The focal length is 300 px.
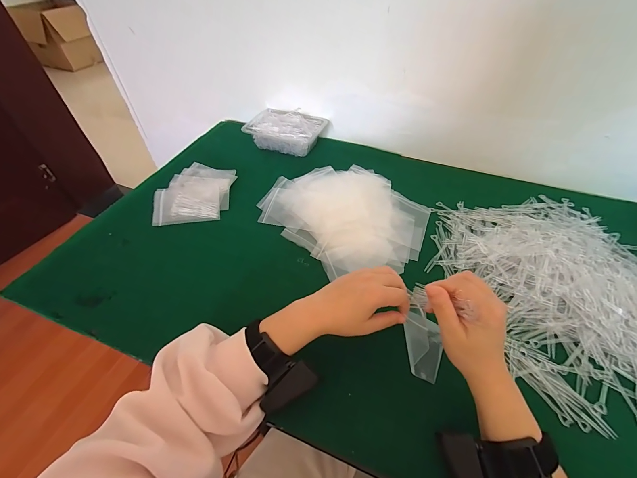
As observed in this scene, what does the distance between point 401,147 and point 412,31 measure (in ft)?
0.729

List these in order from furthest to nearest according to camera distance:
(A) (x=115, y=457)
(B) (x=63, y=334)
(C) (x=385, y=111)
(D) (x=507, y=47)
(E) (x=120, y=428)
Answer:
(B) (x=63, y=334) > (C) (x=385, y=111) > (D) (x=507, y=47) > (E) (x=120, y=428) > (A) (x=115, y=457)

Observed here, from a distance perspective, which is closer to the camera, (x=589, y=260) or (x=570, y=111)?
(x=589, y=260)

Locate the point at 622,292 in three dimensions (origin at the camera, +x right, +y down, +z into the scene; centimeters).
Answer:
(43.5, 7.6, 42.1)

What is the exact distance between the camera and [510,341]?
1.301ft

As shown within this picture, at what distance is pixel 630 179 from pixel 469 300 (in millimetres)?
549

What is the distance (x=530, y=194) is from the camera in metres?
0.601

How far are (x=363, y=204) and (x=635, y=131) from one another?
0.492 metres

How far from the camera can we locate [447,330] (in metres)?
0.305

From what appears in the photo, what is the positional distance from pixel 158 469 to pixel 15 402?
4.249 feet

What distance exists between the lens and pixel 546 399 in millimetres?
351

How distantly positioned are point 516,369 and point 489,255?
174 millimetres

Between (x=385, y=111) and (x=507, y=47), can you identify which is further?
(x=385, y=111)

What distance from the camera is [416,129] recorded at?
25.27 inches

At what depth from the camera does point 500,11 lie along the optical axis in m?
0.504

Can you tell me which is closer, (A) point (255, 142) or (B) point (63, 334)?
(A) point (255, 142)

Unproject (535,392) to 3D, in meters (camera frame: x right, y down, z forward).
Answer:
(0.265, 0.187, 0.358)

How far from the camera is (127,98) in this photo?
2.959 feet

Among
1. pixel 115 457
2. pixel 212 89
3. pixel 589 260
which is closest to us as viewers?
pixel 115 457

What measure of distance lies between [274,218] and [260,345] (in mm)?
276

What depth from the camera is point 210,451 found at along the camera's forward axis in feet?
0.941

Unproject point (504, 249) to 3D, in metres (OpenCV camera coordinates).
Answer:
(0.300, 0.017, 0.478)

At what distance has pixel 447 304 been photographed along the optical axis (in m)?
0.306
